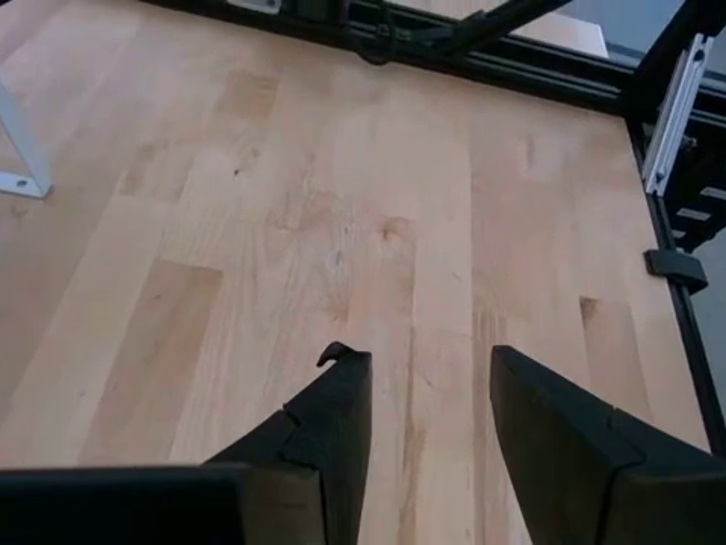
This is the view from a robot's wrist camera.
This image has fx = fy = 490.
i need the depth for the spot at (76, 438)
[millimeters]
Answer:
Its depth is about 284 millimeters.
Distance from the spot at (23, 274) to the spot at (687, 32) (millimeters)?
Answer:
My estimate is 599 millimeters.
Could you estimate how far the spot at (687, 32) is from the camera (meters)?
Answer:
0.457 meters, roughly.
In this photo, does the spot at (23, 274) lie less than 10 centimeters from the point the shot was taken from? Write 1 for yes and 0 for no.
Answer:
0
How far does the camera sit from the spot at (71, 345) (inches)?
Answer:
I'd estimate 12.2 inches.
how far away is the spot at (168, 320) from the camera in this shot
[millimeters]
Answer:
Roughly 330 millimeters from the viewpoint.
